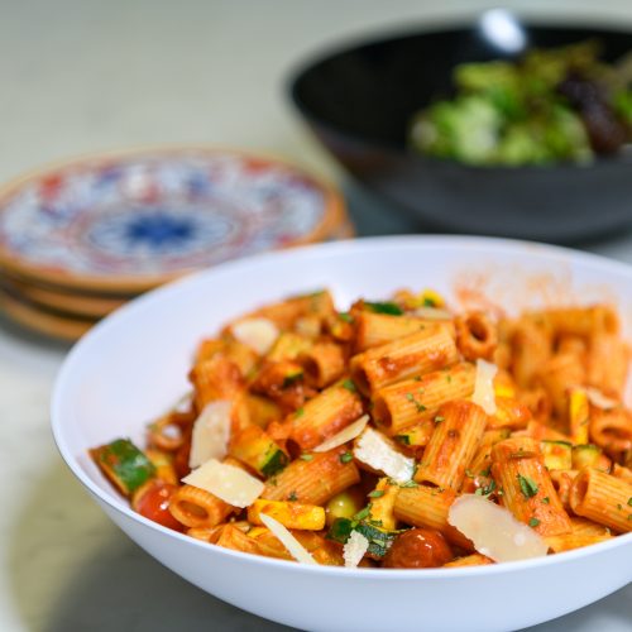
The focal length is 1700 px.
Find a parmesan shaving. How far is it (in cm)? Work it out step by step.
Position in the image: (494, 530)
Edges: (451, 506), (541, 555)
Span in the image = sqrt((541 - 451)^2 + (555 - 506)^2) = 102 px
Actual span ≈ 3.6 cm
Distance = focal length * actual span / span in the image = 1700 * 3.6 / 102 = 60.0 cm
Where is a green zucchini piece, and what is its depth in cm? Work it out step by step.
Position in the image: (367, 531)
Edges: (331, 526), (392, 542)
Span in the image = sqrt((392 - 331)^2 + (542 - 526)^2) = 63 px
Actual span ≈ 2.3 cm
Distance = focal length * actual span / span in the image = 1700 * 2.3 / 63 = 62.1 cm
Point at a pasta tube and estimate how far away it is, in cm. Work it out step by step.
Position in the image: (405, 358)
Edges: (353, 377), (453, 340)
Span in the image = sqrt((453 - 353)^2 + (377 - 340)^2) = 107 px
Actual span ≈ 4.2 cm
Distance = focal length * actual span / span in the image = 1700 * 4.2 / 107 = 66.7 cm
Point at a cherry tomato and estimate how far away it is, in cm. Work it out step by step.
Position in the image: (419, 550)
Edges: (384, 556), (449, 546)
Span in the image = sqrt((449 - 384)^2 + (556 - 546)^2) = 66 px
Actual span ≈ 2.3 cm
Distance = focal length * actual span / span in the image = 1700 * 2.3 / 66 = 59.2 cm
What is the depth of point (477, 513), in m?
0.606
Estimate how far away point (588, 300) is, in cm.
77.9
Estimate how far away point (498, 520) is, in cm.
59.8
